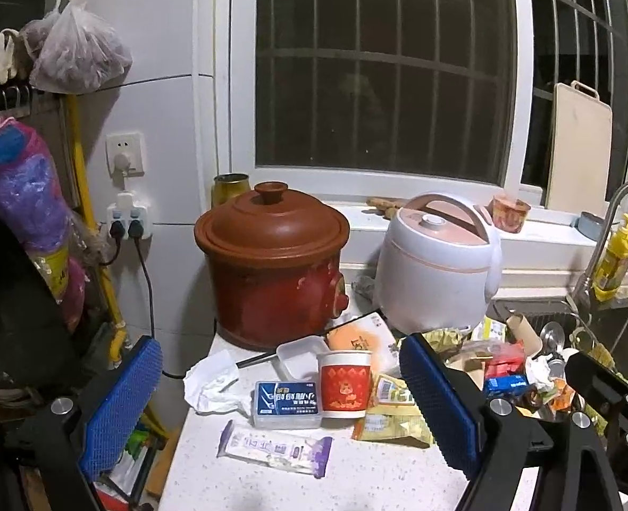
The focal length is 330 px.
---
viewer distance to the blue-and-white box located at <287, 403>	14.9 inches
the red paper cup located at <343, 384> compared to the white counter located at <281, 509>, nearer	the white counter
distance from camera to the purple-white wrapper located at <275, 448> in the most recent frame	13.1 inches
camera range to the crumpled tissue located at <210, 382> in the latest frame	15.8 inches
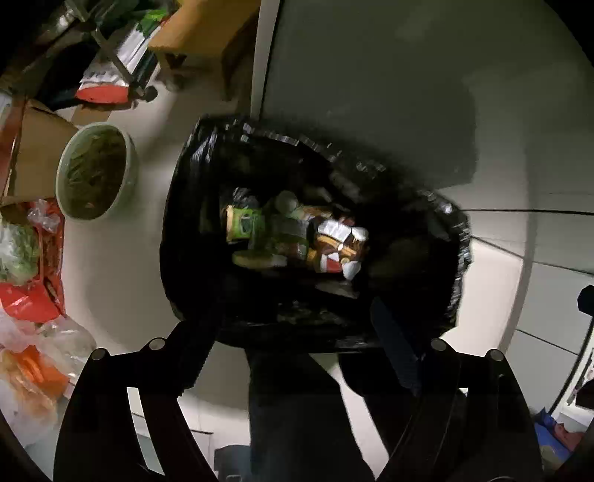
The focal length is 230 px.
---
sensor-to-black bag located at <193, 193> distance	7.7 inches
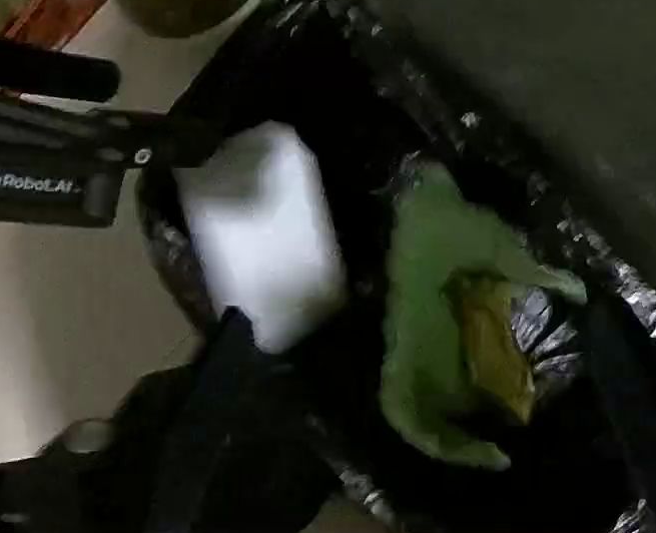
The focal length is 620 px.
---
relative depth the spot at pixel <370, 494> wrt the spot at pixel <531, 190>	2.6 inches
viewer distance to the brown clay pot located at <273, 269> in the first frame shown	16.4 inches
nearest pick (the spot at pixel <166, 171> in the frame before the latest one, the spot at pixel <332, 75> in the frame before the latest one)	the spot at pixel <332, 75> in the frame before the latest one
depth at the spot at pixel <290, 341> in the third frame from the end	18.7 inches
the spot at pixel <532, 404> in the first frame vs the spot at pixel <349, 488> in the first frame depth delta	2.9 inches
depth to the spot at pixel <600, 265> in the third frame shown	12.6 inches
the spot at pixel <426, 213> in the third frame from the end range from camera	20.2 inches
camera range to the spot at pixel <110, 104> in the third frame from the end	20.0 inches
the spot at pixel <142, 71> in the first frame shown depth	19.1 inches
